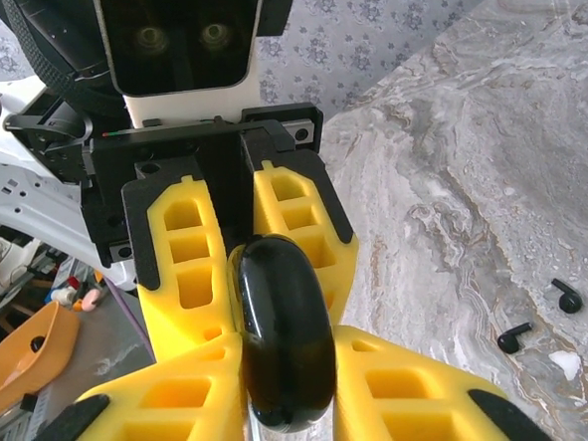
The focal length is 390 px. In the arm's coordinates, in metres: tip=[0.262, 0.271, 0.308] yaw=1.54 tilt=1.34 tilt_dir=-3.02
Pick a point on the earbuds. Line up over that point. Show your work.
Earbuds: pixel (516, 337)
Going straight down, the gripper lands at: (287, 349)
Error right in the image ~ 0.044 m
Error up in the image ~ 0.120 m
Image right, in the arm's axes = (cos(yaw), sin(yaw)) = (cos(1.54), sin(1.54)) = (0.031, 1.000)
Image up, in the arm's axes = (-sin(yaw), cos(yaw)) = (-1.000, 0.031)
Move = error right * image right + error up * image up = 0.044 * (0.031, 1.000) + 0.120 * (-1.000, 0.031) = (-0.119, 0.048) m
Target = tip + move = (0.262, 0.271) + (-0.119, 0.048) = (0.143, 0.319) m
Length of the move = sqrt((-0.119)**2 + 0.048**2) = 0.128 m
Already lined up (within 0.02 m)? 0.128 >= 0.02, so no
